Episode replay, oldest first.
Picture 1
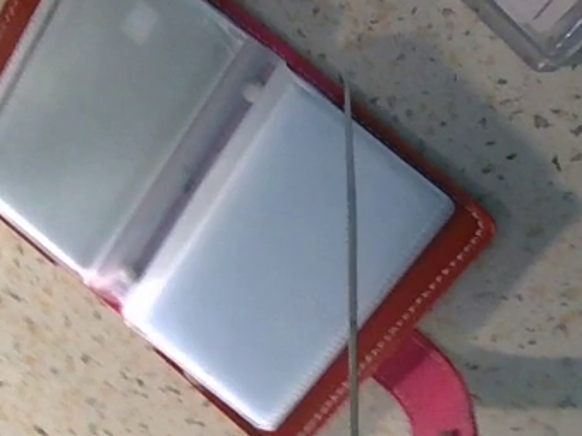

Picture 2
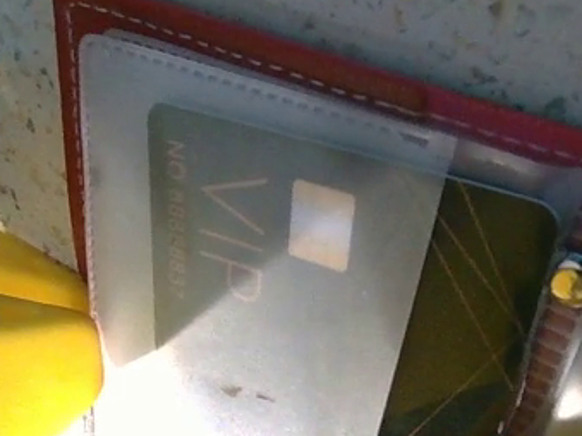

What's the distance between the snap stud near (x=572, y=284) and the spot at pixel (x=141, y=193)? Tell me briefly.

Approximately 6.4 cm.

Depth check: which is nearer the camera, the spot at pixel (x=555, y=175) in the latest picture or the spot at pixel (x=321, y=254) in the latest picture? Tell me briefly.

The spot at pixel (x=555, y=175) in the latest picture is closer to the camera.

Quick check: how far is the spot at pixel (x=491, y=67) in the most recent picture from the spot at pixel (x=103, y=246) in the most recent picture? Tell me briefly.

That's roughly 7.0 cm.

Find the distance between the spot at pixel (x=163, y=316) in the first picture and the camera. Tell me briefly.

About 21.2 cm from the camera.

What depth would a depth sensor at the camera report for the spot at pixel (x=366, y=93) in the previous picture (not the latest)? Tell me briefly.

18.9 cm or so.

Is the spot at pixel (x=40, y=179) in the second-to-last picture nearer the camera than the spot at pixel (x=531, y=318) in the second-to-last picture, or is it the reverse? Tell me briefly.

Looks like the spot at pixel (x=531, y=318) in the second-to-last picture.

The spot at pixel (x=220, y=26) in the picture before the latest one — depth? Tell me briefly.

Somewhere near 19.0 cm.

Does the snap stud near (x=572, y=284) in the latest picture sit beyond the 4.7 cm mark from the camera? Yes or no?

Yes

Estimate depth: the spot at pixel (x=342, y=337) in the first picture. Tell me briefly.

About 19.6 cm.

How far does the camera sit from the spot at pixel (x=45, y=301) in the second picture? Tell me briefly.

12.2 cm.

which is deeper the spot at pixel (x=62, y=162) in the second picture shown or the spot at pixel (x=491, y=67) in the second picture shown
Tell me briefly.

Looks like the spot at pixel (x=62, y=162) in the second picture shown.

